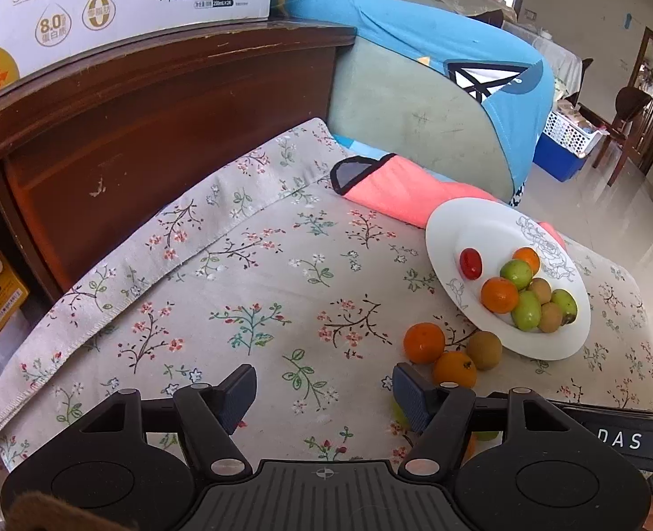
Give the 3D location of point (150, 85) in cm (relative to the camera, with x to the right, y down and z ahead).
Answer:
(-13.1, -13.8, 19.8)

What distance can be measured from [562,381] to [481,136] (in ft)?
1.088

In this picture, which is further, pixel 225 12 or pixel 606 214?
pixel 606 214

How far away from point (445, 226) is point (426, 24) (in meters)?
0.289

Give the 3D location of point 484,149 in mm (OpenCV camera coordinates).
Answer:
(220, -166, 409)

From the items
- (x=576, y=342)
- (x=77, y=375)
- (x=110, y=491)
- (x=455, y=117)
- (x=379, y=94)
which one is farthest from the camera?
(x=379, y=94)

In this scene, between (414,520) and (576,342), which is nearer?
(414,520)

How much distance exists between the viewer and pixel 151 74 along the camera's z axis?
183 millimetres

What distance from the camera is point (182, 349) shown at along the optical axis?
0.685 feet

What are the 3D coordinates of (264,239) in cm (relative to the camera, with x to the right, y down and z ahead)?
(-5.5, -2.4, 29.4)

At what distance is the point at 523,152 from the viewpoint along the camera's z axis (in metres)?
0.382

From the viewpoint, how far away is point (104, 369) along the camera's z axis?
0.614 ft

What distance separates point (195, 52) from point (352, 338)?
250 millimetres

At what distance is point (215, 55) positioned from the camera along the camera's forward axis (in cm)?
22.4

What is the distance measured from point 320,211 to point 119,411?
0.285 meters

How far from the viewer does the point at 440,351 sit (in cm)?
21.1

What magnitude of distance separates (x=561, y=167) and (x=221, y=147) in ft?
5.793

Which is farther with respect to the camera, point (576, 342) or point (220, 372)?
point (576, 342)

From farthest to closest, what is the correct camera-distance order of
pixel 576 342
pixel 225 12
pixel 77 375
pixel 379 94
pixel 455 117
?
1. pixel 379 94
2. pixel 455 117
3. pixel 225 12
4. pixel 576 342
5. pixel 77 375

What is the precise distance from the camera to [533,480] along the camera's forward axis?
46 mm

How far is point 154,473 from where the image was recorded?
0.051 m

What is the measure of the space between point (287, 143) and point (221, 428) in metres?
0.354

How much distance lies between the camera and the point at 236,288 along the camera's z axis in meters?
0.251
